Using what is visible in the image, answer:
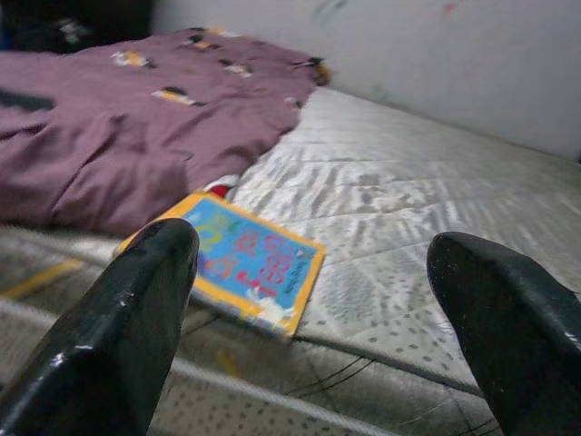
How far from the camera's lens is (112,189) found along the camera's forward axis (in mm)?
395

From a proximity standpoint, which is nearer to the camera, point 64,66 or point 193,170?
point 193,170

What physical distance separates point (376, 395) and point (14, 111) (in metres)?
0.641

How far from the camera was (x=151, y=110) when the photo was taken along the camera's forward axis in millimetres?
718

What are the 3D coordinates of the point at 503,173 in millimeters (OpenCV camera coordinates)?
(612, -138, 1078)

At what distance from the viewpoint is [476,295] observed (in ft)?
0.259

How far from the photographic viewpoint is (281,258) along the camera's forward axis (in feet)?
1.425

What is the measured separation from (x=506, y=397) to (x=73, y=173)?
1.384 ft

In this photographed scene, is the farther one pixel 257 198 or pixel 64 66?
pixel 64 66

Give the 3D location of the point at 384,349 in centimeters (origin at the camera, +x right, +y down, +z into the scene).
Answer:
(8.9, 12.8, 36.7)

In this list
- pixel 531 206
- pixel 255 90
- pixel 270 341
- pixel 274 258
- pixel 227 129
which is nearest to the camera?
pixel 270 341

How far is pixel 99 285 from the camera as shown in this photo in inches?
2.58

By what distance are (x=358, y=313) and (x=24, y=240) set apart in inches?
13.76

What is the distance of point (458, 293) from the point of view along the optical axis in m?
0.087

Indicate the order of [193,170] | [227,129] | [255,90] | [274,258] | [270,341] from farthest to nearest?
[255,90]
[227,129]
[193,170]
[274,258]
[270,341]

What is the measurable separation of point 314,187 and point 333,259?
8.09 inches

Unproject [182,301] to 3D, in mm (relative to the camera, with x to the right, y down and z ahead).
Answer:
(-27, 20, 89)

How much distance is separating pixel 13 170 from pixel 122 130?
0.468ft

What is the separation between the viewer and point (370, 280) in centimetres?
45.7

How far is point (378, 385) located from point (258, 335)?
0.402 ft

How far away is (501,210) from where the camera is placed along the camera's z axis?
0.799 metres

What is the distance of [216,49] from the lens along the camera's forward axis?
1.337 metres

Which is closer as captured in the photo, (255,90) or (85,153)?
(85,153)
